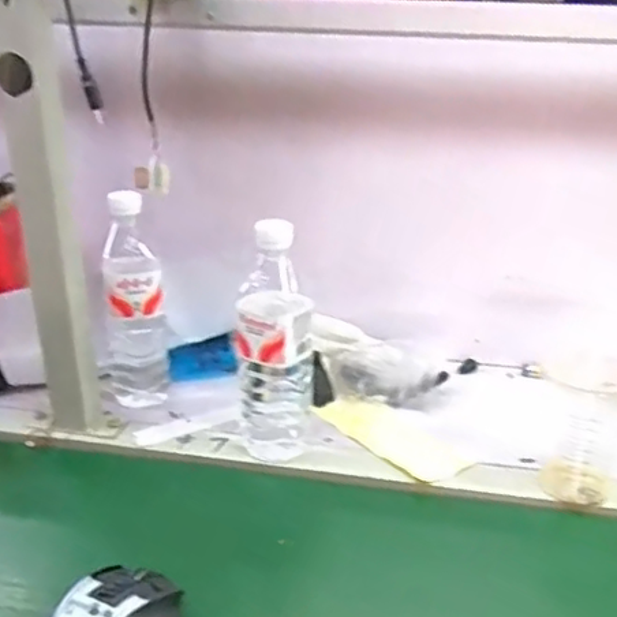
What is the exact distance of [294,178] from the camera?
3.123 feet

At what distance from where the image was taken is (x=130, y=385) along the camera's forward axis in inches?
33.96

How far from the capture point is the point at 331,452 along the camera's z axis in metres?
0.766

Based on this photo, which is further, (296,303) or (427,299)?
(427,299)

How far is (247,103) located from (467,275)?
333mm

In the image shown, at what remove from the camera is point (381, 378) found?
853mm

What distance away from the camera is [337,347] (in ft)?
3.067

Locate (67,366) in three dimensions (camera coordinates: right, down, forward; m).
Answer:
(-0.238, 0.058, 0.779)

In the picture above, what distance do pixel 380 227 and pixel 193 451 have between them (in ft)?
1.201

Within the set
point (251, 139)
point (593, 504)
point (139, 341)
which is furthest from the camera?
point (251, 139)

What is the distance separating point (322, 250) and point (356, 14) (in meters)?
0.275

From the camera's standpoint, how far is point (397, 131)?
3.070ft

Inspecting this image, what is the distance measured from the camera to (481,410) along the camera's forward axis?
33.28 inches

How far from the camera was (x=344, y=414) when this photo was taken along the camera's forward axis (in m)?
0.856

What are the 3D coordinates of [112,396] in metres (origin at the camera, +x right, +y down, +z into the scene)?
(-0.216, 0.098, 0.867)

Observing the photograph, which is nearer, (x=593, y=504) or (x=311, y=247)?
(x=593, y=504)

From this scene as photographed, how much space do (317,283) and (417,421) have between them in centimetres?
24.0

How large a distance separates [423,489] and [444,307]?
0.320m

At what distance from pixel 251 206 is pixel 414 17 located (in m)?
0.285

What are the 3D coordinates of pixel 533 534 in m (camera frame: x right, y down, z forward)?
(0.224, 0.224, 0.759)

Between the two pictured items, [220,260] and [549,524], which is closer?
[549,524]

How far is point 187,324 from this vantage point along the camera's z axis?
3.204 ft

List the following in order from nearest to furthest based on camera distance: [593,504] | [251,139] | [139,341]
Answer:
[593,504], [139,341], [251,139]
